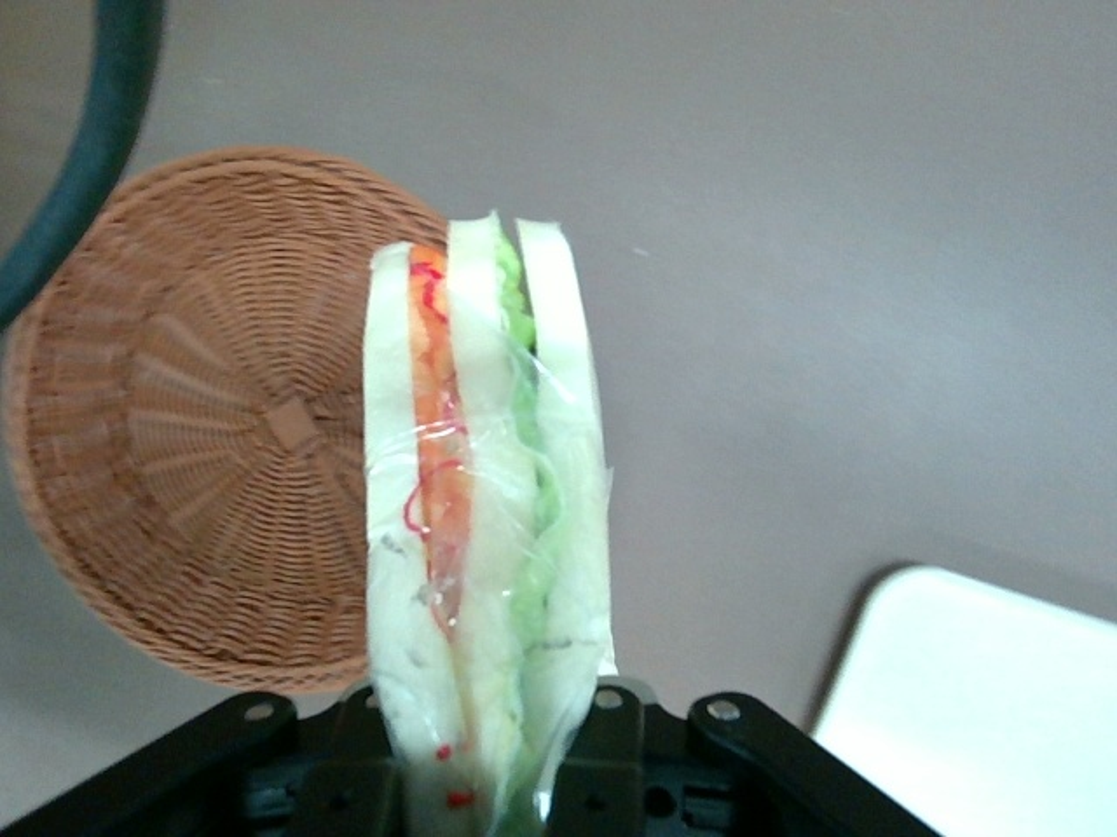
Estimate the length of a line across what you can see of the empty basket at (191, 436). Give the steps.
True size ≈ 28.3 cm
Edge pixels: (157, 658), (252, 149)
Apparent size = sqrt((252 - 157)^2 + (658 - 149)^2) = 518 px
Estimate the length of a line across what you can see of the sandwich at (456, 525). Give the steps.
True size ≈ 4.0 cm
Edge pixels: (367, 528), (606, 522)
Apparent size = sqrt((606 - 367)^2 + (528 - 522)^2) = 239 px
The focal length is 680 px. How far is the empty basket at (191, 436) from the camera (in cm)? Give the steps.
Distance = focal length * true size / apparent size = 680 * 28.3 / 518 = 37.2 cm
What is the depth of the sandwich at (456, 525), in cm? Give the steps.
Distance = focal length * true size / apparent size = 680 * 4.0 / 239 = 11.4 cm
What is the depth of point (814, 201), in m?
0.37
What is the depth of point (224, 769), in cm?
10.0
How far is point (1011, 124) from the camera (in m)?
0.36
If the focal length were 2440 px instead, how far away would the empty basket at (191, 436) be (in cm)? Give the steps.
Distance = focal length * true size / apparent size = 2440 * 28.3 / 518 = 133.3 cm
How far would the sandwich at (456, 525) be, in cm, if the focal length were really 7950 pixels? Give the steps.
Distance = focal length * true size / apparent size = 7950 * 4.0 / 239 = 133.1 cm
